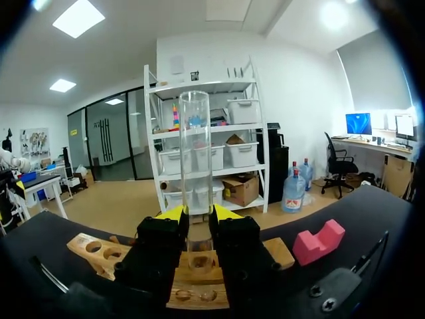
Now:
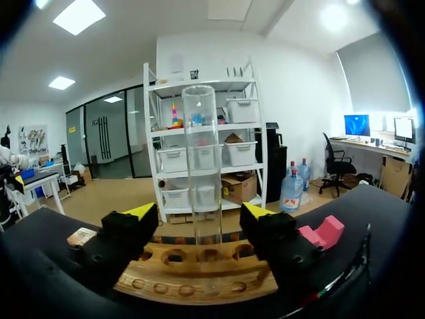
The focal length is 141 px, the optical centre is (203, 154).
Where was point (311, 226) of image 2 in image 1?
[310, 231]
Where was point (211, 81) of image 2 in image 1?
[212, 82]
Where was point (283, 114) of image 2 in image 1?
[284, 114]
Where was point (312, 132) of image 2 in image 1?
[314, 132]
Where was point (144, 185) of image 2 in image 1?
[146, 187]
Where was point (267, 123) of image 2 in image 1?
[268, 124]
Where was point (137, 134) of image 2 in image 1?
[138, 136]
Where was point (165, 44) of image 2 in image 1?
[164, 45]
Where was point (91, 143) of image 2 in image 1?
[93, 146]
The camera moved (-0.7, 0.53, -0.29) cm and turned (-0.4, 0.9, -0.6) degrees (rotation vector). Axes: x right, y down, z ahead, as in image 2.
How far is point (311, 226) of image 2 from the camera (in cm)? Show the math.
Match in image 1: (310, 231)
Lens distortion: too large to triangulate
Estimated depth ≈ 18.3 cm
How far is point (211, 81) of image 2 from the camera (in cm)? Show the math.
Match in image 1: (212, 82)
Lens distortion: too large to triangulate
Estimated depth ≈ 125.5 cm
